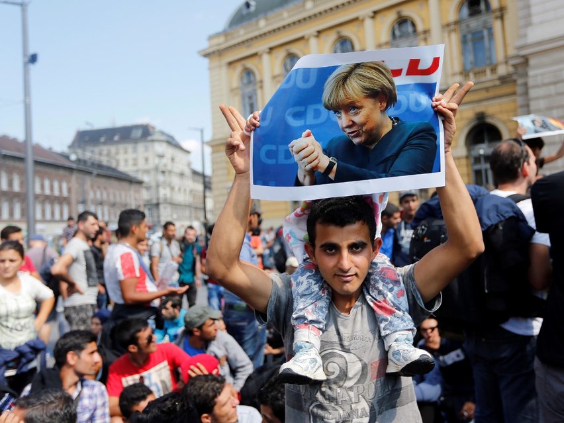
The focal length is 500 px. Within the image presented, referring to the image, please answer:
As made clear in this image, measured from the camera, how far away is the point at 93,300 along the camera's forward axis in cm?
618

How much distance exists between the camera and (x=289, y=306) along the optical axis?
1912mm

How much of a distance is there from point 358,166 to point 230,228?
0.52 metres

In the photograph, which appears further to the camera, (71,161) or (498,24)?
(71,161)

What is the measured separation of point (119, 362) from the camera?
4247mm

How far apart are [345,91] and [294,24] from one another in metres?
28.1

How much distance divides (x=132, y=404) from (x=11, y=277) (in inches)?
75.4

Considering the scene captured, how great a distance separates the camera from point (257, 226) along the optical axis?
22.9 feet

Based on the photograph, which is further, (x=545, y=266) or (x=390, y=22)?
(x=390, y=22)

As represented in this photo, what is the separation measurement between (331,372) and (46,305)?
13.2 ft

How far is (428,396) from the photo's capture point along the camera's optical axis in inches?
153

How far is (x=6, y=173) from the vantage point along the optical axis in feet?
187

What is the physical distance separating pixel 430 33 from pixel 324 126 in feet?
78.2

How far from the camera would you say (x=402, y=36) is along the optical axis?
2443 centimetres

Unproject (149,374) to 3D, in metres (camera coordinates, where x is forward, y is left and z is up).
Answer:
(4.15, 1.09, -1.34)

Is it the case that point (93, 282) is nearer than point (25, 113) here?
Yes

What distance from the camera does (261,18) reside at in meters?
29.9

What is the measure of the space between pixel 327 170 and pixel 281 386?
1.84 metres

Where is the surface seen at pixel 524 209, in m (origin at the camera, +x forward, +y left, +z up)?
(2.99, -1.46, 0.01)

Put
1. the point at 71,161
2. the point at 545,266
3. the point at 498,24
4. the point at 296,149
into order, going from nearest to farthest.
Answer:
1. the point at 296,149
2. the point at 545,266
3. the point at 498,24
4. the point at 71,161

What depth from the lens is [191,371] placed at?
411 cm

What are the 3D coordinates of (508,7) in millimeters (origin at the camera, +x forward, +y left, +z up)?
(20907, -9526, 8591)

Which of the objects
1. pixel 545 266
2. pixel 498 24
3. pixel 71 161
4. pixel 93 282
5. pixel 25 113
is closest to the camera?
pixel 545 266
